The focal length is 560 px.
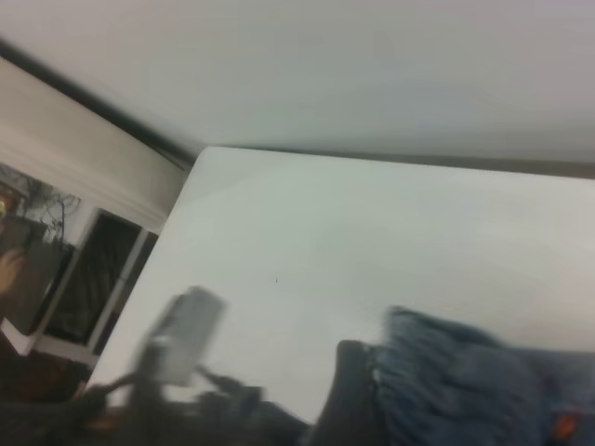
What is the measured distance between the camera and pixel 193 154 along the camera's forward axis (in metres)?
1.077

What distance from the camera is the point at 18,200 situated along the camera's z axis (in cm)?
238.2

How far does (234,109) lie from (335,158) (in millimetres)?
147

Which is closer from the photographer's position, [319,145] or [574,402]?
[574,402]

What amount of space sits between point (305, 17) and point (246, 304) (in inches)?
14.97

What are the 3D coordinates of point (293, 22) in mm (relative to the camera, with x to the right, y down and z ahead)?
(1, -172, 475)

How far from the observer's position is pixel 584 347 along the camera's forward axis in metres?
0.417

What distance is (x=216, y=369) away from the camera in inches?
28.05

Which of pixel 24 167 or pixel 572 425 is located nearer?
pixel 572 425

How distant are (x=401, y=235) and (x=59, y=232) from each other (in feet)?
4.939

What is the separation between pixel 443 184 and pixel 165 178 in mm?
617

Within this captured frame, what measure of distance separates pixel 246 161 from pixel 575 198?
1.669ft

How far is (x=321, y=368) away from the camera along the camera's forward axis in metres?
0.586

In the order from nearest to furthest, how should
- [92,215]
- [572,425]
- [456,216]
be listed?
1. [572,425]
2. [456,216]
3. [92,215]

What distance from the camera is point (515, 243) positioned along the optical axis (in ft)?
1.616

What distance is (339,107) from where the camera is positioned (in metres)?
0.604

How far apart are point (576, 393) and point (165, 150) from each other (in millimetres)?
891

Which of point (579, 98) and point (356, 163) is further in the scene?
point (356, 163)

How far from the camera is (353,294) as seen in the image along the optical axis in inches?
23.49

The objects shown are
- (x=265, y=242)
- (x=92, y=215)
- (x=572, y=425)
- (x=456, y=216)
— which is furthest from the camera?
(x=92, y=215)

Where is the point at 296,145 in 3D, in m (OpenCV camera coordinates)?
(0.005, -0.115, 0.786)

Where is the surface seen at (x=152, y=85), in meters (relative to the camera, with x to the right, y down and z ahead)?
(-0.192, -0.195, 0.779)

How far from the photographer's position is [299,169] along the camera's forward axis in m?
0.760
